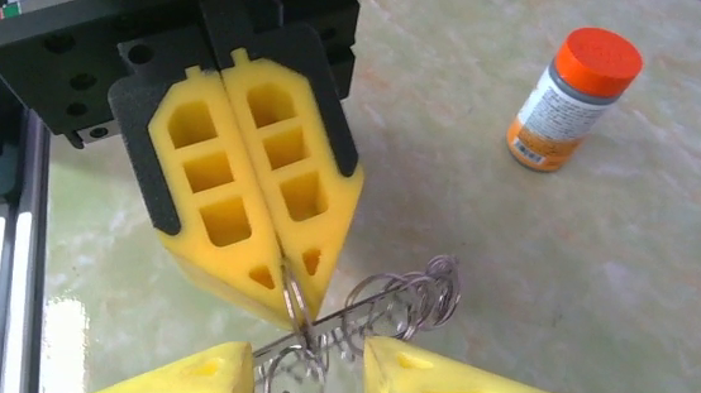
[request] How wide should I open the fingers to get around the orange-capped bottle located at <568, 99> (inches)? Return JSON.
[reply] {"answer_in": 1.9}
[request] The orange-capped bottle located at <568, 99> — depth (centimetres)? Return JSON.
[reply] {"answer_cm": 34.2}
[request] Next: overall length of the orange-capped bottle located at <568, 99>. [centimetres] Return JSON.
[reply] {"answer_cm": 11.5}
